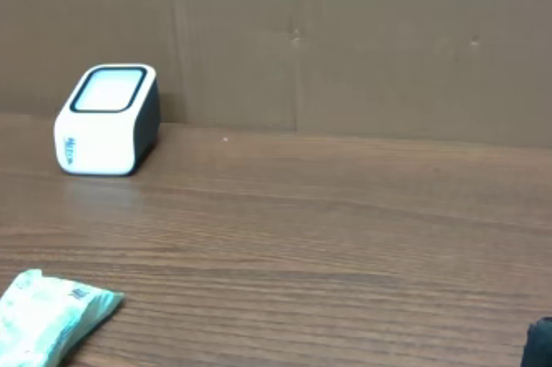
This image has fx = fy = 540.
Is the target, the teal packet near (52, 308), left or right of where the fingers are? left
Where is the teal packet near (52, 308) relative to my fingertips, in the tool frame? 0.141 m left / 0.169 m down / 0.200 m forward
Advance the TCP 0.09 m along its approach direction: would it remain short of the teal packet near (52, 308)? yes
